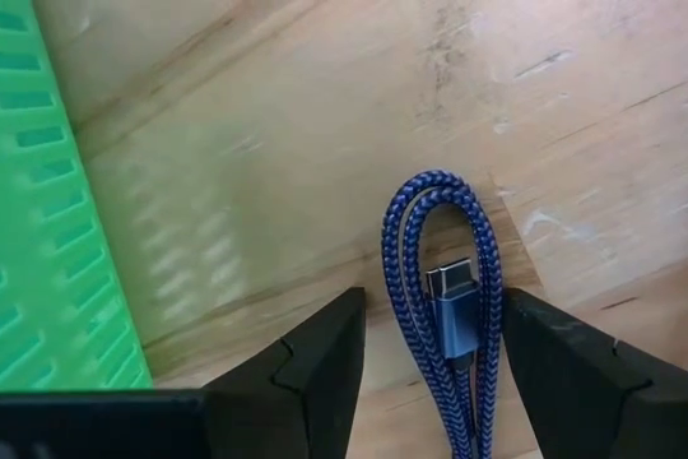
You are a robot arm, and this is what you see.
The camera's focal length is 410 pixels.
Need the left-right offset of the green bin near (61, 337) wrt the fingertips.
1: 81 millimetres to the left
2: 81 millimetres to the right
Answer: 1
